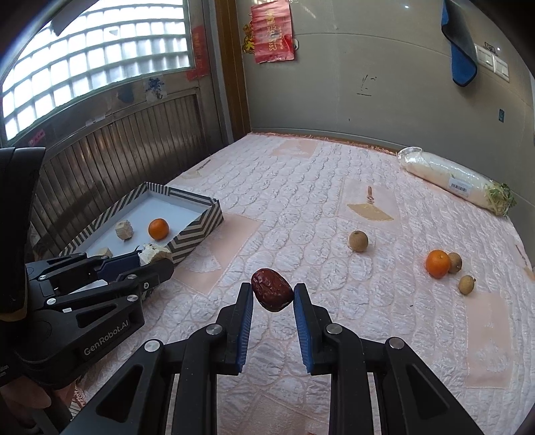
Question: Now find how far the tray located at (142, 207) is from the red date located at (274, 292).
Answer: Around 365 millimeters.

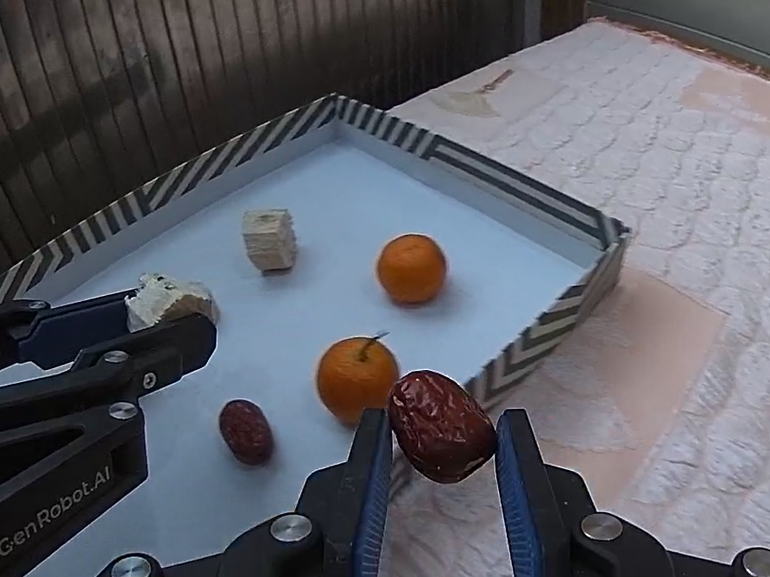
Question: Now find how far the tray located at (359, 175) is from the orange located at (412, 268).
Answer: Around 119 millimeters.

